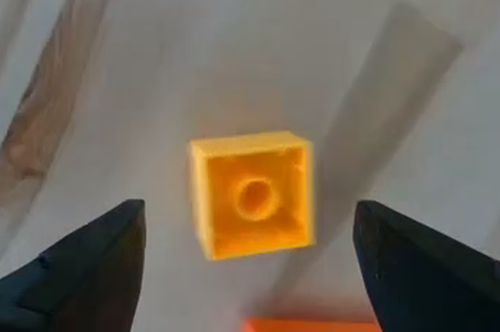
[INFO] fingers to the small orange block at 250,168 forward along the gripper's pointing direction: 3 cm
